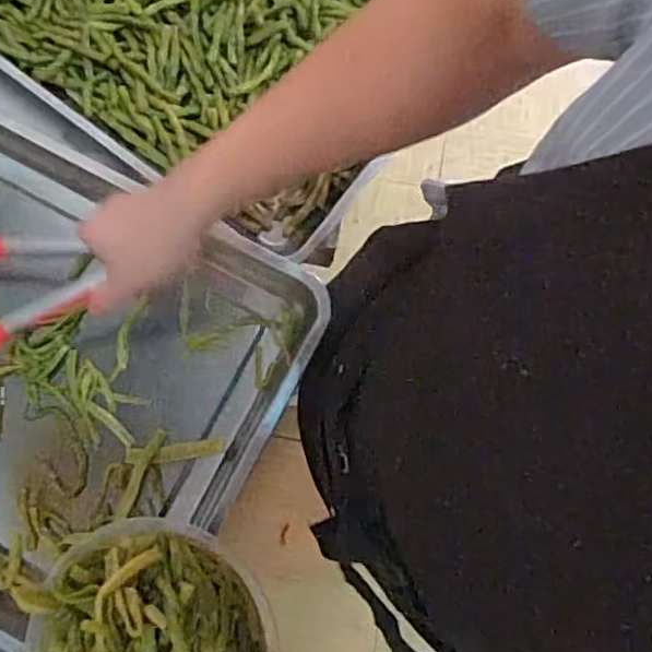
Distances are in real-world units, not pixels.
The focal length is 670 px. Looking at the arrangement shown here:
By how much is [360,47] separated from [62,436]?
1.277 ft

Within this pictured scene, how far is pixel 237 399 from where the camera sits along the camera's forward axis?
1.896 ft

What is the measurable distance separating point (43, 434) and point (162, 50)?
0.389 m

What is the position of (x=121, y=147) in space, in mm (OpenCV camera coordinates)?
(-195, -167, 594)

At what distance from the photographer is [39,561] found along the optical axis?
51.1cm

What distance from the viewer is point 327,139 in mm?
395

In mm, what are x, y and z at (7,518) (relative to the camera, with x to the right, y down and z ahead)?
(-267, 159, 522)

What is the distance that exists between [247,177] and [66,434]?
11.33 inches

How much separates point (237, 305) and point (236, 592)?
0.244 meters

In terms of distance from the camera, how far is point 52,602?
1.327ft

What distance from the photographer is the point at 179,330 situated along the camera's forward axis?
0.577 m

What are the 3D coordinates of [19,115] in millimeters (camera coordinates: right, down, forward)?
(-282, -191, 561)

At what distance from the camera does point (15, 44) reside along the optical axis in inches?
24.10

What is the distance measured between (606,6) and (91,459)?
47.5 cm

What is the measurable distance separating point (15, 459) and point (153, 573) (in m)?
0.198

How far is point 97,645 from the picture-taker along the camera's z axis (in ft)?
1.312

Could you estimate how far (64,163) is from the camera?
0.558 m

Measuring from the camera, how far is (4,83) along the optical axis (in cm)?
58.1
